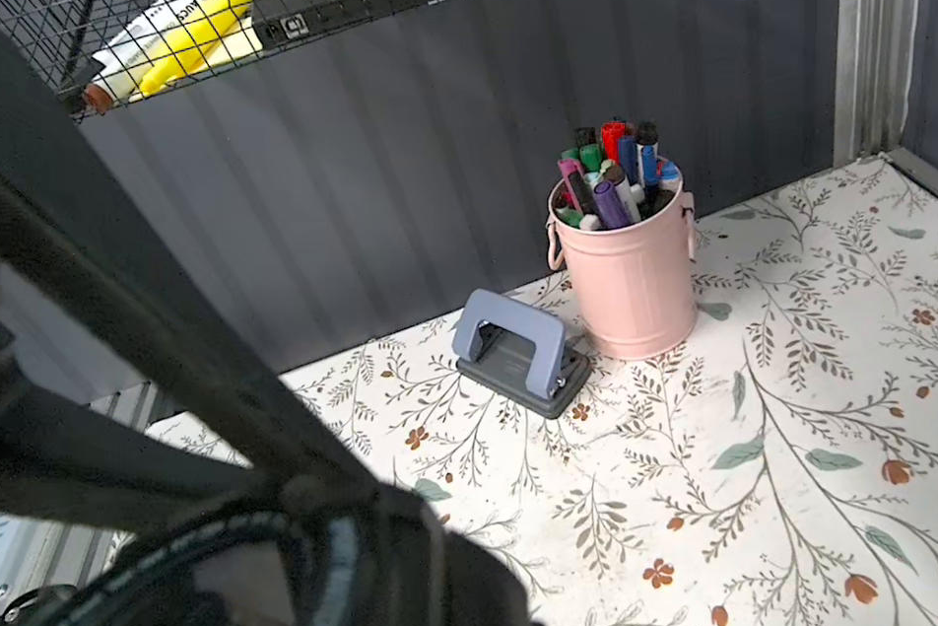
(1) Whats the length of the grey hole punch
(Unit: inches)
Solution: 4.4 inches
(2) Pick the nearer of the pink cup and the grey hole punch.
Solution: the pink cup
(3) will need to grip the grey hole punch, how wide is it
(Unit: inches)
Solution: 2.7 inches
